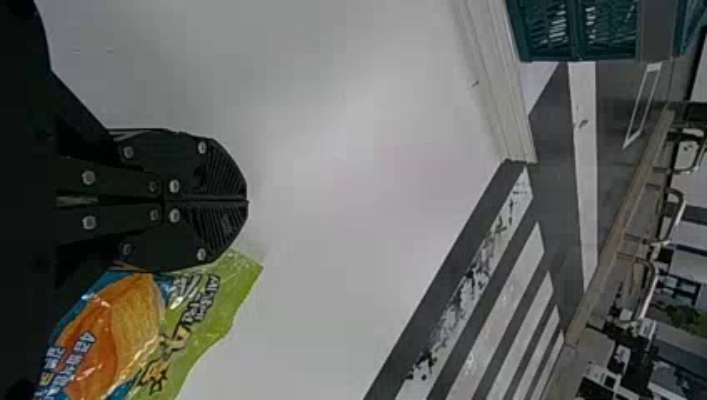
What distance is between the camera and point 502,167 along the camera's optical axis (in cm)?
230.0

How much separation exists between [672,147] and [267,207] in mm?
9803

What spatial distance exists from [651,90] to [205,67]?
22.787 ft

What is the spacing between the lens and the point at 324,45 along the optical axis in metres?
0.253

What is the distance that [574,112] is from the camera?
10.029 ft

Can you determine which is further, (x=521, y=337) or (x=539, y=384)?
(x=539, y=384)

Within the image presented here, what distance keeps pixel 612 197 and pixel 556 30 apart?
596.4 cm

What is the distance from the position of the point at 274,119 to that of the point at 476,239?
221.2cm

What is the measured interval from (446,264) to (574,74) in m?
1.952

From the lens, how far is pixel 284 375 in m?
0.303

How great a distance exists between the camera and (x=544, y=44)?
1.448 feet

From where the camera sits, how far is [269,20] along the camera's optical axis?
0.221 m

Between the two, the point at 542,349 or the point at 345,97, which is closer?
the point at 345,97

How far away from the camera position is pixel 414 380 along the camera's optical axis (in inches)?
85.64

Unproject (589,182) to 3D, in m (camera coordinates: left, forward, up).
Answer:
(-2.588, 4.044, 0.179)

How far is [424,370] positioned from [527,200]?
148.2 cm

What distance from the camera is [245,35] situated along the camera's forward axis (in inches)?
8.39

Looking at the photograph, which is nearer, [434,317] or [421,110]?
[421,110]

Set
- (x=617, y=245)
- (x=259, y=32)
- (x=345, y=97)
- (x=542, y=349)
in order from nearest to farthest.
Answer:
(x=259, y=32) < (x=345, y=97) < (x=542, y=349) < (x=617, y=245)

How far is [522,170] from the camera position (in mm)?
2557

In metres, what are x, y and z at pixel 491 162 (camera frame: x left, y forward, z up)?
(-0.174, 0.478, 0.048)

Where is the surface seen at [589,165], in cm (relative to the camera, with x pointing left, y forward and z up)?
(-247.1, 386.1, 35.1)

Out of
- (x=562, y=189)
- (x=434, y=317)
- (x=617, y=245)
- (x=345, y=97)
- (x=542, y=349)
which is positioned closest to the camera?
(x=345, y=97)
